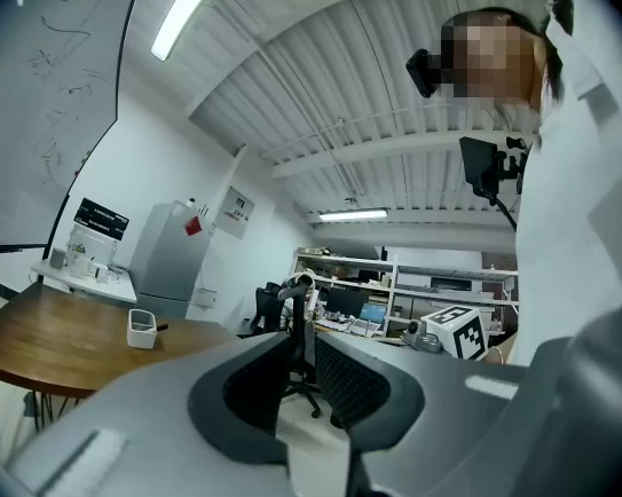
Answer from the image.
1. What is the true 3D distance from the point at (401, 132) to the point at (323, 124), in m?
0.90 m
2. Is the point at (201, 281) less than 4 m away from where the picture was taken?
yes
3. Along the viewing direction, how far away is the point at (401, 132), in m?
1.64 m
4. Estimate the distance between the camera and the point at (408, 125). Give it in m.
1.54 m
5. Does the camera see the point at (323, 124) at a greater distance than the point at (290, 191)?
no
